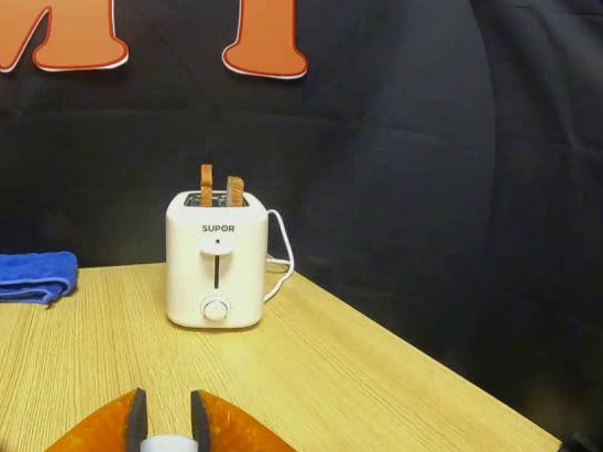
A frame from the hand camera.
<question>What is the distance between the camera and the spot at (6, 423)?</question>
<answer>about 173 millimetres</answer>
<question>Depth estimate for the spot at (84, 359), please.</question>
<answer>about 310 millimetres</answer>
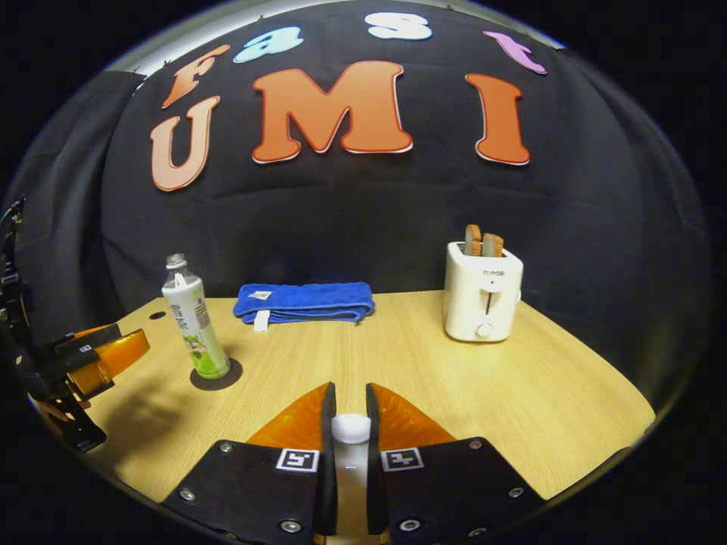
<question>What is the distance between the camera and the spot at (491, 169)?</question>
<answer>about 509 millimetres</answer>
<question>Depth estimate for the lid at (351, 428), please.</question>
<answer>about 93 millimetres</answer>
